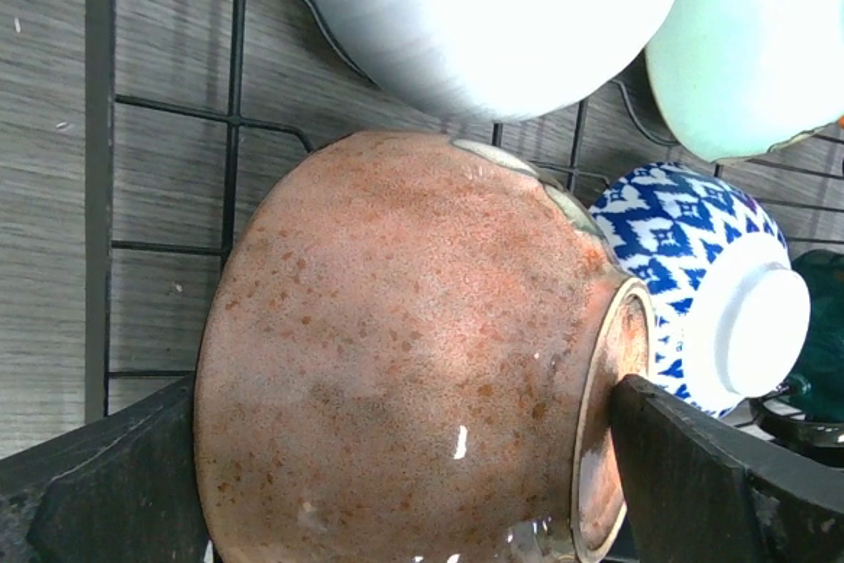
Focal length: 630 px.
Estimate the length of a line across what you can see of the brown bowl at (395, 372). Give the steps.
Physical span ~ 8.0 cm
Edge pixels: (200, 352), (607, 421)
Apparent span = sqrt((607 - 200)**2 + (421 - 352)**2) = 413 px
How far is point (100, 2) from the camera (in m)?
0.16
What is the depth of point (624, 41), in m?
0.17
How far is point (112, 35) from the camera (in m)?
0.17
